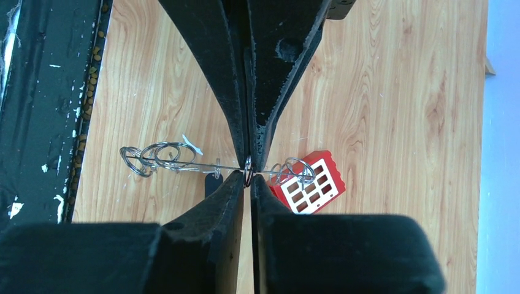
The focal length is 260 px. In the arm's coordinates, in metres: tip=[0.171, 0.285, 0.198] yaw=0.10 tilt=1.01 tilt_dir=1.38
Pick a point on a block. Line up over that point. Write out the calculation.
Block: at (321, 192)
Spot straight below the gripper: (190, 170)
Error right in the image ≈ 0.166 m
Error up in the image ≈ -0.030 m
Image right, in the arm's axes = (cos(yaw), sin(yaw)) = (cos(0.10), sin(0.10)) = (0.995, 0.100)
Image up, in the arm's axes = (-sin(yaw), cos(yaw)) = (-0.100, 0.995)
Move = error right · image right + error up · image up = 0.166 · (0.995, 0.100) + (-0.030) · (-0.100, 0.995) = (0.168, -0.013) m
Target = tip + move = (0.171, 0.285) + (0.168, -0.013) = (0.339, 0.272) m
Distance to move = √(0.168² + (-0.013)²) = 0.169 m
Already lined up (within 0.02 m)? 0.169 ≥ 0.02, so no
